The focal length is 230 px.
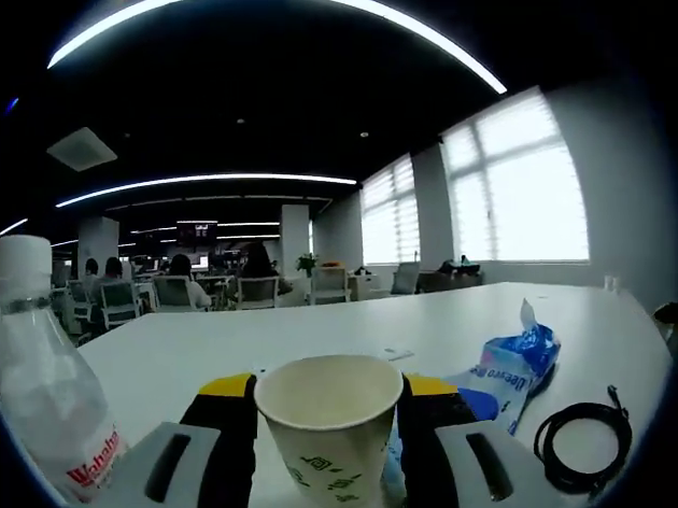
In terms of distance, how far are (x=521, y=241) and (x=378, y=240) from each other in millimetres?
2855

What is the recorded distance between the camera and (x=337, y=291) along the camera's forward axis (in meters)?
2.954

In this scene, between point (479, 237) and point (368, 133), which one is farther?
point (368, 133)

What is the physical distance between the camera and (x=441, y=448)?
0.143 ft

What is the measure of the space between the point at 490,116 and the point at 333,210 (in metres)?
4.574

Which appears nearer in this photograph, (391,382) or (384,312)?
(391,382)

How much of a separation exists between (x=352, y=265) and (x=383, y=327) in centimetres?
475.2

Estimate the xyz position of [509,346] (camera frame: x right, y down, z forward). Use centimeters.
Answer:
(22.8, 11.5, 22.0)

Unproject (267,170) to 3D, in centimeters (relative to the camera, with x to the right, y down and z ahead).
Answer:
(-134.8, -161.1, 400.2)

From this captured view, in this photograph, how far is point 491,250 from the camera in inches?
82.96

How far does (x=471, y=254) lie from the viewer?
237.2cm

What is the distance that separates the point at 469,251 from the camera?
7.884 feet

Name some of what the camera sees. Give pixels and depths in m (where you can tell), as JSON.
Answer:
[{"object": "paper cup", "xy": [329, 422]}, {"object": "clear plastic bottle", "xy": [46, 375]}, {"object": "blue wipes pack", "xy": [507, 370], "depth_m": 0.197}, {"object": "black cable", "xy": [582, 434]}, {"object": "white tabletop", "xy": [315, 337], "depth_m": 0.499}]

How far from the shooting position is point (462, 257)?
211.1cm

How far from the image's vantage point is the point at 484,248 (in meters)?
2.191

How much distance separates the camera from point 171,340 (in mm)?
407

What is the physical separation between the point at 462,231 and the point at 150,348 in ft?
9.700
